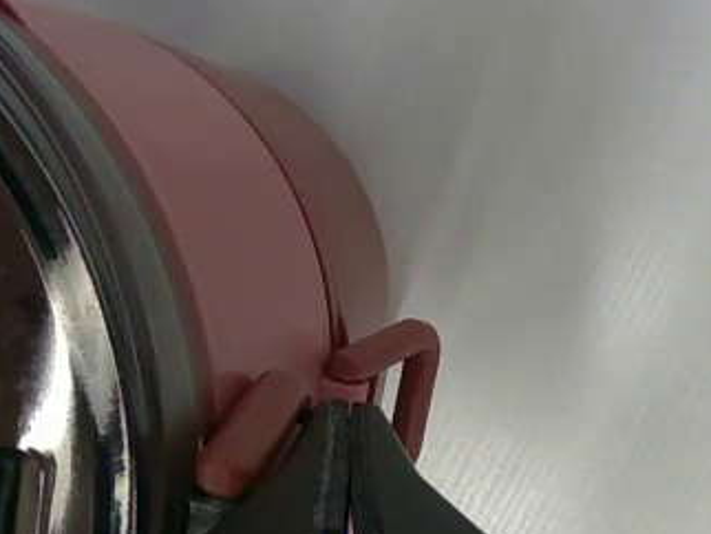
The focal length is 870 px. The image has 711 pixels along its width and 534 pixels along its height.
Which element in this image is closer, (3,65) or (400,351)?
(3,65)

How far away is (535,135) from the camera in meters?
0.264

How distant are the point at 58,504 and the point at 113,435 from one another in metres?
0.014

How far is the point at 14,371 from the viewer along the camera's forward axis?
117 millimetres

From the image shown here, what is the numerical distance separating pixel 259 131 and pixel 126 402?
92 mm

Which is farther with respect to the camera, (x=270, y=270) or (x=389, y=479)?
(x=270, y=270)

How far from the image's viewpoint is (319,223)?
0.190m

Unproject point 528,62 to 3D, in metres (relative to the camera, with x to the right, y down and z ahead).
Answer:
(0.052, -0.061, 0.262)

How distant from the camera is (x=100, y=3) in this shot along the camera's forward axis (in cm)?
29.0

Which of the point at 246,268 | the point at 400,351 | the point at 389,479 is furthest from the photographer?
the point at 400,351

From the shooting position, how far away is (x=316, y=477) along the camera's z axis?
0.104 m

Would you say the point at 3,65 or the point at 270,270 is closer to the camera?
the point at 3,65

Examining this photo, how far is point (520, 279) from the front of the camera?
27.0cm

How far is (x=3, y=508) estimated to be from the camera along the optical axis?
0.106m

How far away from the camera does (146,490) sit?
0.105 m

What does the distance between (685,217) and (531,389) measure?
0.070m

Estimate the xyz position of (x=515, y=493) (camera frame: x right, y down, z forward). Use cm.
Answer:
(5.2, 7.4, 27.7)

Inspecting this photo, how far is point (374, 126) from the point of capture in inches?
10.80

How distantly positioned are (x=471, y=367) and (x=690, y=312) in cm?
6.8

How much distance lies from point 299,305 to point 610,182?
0.137 meters

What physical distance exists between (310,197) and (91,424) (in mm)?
94

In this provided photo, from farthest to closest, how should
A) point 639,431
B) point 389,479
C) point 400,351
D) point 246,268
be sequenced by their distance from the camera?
point 639,431 → point 400,351 → point 246,268 → point 389,479

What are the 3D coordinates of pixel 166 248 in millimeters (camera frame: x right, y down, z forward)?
(-26, -2, 117)
